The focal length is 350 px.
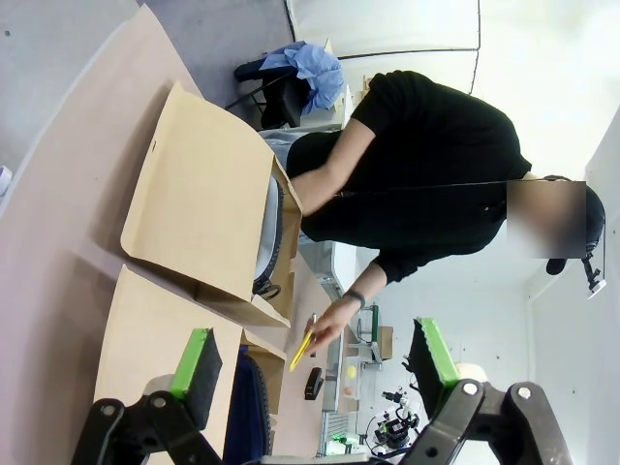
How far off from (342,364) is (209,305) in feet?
5.915

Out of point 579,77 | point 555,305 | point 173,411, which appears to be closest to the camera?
point 173,411

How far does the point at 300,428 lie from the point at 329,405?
1.276m

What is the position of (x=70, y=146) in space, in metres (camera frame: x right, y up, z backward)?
(-0.221, 0.084, -0.262)

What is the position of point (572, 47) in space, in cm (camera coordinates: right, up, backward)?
(247.8, 179.7, -228.9)

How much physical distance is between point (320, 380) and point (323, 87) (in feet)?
6.102

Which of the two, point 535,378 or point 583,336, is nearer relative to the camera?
point 583,336

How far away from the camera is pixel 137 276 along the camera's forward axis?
28.2 cm

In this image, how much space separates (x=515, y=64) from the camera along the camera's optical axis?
8.824ft

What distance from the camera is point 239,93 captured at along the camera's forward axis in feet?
7.275

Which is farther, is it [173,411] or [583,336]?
[583,336]

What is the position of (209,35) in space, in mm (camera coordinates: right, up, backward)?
(-604, 1217, -1809)

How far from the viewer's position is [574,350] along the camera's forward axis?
279.2cm

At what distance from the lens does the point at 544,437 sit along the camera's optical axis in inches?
2.60

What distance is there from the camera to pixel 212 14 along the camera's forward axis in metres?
1.814

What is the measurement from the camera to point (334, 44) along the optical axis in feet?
10.943

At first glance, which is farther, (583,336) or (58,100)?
(583,336)

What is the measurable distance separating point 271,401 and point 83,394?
0.346 m

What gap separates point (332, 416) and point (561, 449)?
2.243m

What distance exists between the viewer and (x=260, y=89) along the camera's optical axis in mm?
2028

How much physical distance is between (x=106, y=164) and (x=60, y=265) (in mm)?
114

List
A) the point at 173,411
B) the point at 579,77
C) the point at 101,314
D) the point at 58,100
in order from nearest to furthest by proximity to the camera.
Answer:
the point at 173,411
the point at 58,100
the point at 101,314
the point at 579,77

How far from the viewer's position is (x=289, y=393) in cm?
81.6
